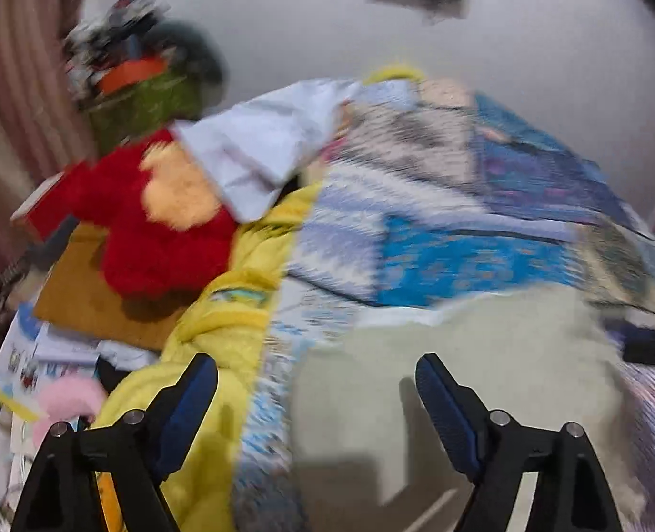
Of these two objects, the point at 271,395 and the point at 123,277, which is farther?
the point at 123,277

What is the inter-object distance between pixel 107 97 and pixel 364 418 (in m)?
1.426

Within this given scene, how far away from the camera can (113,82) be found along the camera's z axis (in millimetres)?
761

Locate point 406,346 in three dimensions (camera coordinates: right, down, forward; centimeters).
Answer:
(4.0, 4.0, 13.9)

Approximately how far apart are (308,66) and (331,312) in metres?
1.362

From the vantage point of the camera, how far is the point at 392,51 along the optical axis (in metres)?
1.048

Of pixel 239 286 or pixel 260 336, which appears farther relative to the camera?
pixel 239 286

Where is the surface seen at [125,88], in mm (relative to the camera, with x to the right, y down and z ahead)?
(-815, -746, 817)

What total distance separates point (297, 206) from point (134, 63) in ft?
3.719

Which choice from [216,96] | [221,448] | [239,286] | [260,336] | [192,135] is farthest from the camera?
[216,96]

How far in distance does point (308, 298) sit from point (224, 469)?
0.475 feet

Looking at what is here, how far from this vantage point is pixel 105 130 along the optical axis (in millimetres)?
962

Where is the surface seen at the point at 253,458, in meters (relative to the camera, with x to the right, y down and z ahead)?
(-0.043, 0.113, 0.141)

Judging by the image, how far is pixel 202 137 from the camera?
368mm

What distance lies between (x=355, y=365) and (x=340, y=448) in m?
0.040

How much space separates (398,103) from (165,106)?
105.9cm

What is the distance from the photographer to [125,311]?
12.10 inches

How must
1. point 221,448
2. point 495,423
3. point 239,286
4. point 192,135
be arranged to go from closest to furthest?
1. point 495,423
2. point 221,448
3. point 239,286
4. point 192,135

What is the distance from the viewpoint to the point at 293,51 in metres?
1.103

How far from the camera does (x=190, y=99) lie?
1180 mm

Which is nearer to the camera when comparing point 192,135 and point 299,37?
point 192,135

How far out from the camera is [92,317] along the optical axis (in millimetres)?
297

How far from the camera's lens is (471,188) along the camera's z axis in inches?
15.94
